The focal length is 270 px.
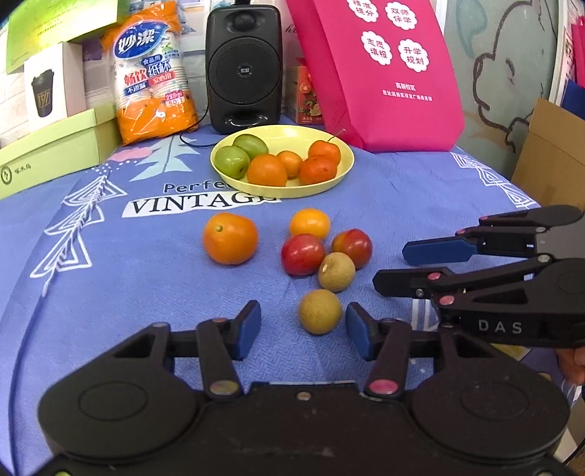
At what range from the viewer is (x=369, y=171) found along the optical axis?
0.35 metres

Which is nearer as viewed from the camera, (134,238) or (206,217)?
(134,238)

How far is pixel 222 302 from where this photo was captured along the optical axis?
6.91 inches

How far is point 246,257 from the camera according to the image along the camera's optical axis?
20.1 centimetres

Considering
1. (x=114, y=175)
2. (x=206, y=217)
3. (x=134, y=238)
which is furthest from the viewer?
(x=114, y=175)

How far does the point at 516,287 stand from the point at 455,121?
48.9cm

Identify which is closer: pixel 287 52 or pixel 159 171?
pixel 159 171

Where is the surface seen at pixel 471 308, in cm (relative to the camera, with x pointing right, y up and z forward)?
(7.1, -2.8, 9.6)

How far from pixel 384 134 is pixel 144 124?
15.64 inches

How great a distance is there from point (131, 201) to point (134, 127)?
20.9cm

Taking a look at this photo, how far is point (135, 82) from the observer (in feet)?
1.12

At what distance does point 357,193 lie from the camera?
0.30 meters

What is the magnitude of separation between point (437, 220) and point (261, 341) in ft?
0.74

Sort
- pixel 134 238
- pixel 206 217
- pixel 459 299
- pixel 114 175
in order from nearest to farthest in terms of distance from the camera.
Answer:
pixel 459 299 < pixel 134 238 < pixel 206 217 < pixel 114 175

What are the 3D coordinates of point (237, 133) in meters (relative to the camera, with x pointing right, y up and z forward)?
(-0.096, 0.157, 0.372)

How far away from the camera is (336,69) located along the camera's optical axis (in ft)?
1.09

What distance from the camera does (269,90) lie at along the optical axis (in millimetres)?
399

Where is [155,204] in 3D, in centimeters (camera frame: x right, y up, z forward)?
(-15.6, 3.8, 25.8)

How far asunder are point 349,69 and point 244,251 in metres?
0.32

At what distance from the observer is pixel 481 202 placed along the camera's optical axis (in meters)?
0.31

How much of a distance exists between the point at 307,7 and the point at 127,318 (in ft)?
1.61

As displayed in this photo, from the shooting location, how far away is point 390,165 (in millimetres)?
349

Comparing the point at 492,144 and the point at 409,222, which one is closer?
the point at 409,222
